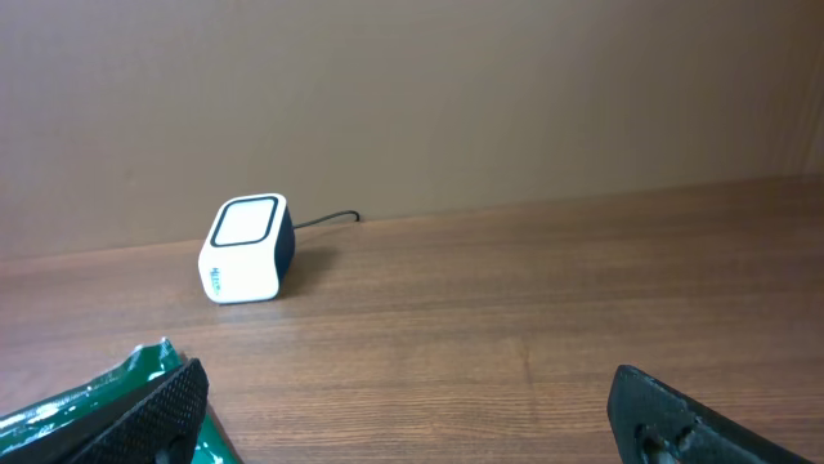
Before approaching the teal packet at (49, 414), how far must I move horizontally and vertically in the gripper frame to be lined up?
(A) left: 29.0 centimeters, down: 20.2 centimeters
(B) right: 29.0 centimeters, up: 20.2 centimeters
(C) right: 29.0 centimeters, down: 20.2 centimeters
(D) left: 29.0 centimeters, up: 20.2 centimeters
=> (A) left: 29.0 centimeters, down: 20.2 centimeters
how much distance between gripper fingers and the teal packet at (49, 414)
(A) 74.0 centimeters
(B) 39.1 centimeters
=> (B) 39.1 centimeters
